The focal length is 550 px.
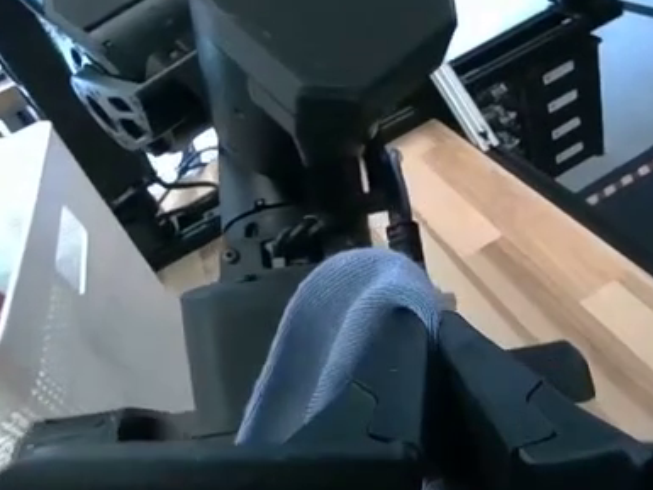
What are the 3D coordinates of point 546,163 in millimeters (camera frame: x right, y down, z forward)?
(309, -114, 743)

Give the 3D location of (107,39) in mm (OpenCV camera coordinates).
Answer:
(-79, -75, 207)

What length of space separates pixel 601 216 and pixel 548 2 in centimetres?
37.4

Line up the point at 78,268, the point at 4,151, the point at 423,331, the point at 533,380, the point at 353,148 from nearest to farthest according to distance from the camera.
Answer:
the point at 533,380, the point at 423,331, the point at 353,148, the point at 78,268, the point at 4,151

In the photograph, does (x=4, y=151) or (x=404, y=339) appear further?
(x=4, y=151)

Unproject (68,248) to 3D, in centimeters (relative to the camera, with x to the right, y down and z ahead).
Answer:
(-15.7, 0.2, 35.1)

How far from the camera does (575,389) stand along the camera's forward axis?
0.550 feet

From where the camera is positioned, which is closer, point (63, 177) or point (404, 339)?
point (404, 339)

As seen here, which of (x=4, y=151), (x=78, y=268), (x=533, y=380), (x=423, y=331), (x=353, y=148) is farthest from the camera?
(x=4, y=151)

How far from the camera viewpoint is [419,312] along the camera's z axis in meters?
0.098

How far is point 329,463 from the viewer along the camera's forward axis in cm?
3.5

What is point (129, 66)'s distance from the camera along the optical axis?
208 mm

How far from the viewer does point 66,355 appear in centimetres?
28.6

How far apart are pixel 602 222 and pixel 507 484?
1.417ft

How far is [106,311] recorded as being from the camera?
364 mm

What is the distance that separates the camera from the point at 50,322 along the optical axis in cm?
28.3

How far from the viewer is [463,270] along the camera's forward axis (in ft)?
1.512

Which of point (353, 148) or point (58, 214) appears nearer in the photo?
point (353, 148)

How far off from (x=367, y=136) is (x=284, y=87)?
0.107 ft

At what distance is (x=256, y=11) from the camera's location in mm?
137

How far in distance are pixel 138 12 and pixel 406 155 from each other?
441 millimetres

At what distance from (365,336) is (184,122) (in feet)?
0.437

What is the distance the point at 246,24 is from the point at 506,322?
33.1 centimetres
